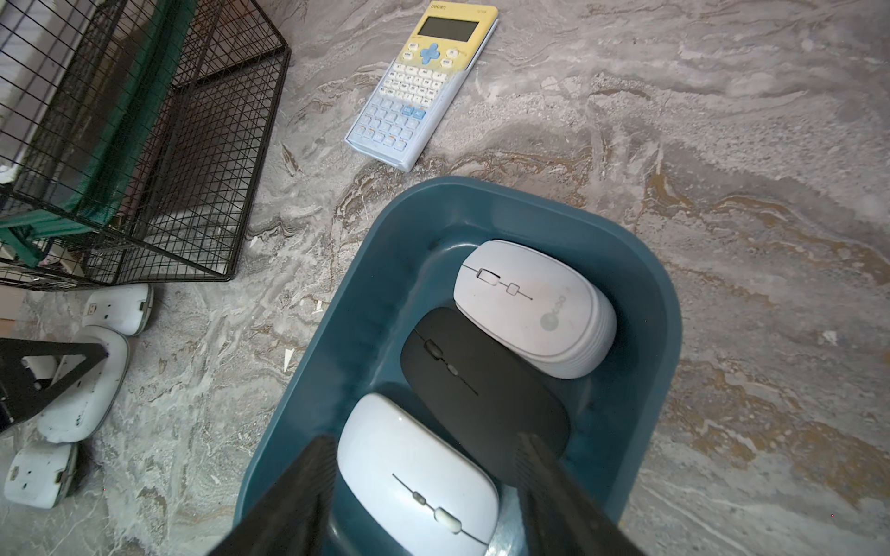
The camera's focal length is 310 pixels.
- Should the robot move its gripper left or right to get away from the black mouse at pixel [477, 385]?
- Left
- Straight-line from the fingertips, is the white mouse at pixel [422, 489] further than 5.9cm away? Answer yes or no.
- Yes
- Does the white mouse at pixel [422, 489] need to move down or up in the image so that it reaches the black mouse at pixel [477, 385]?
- Up
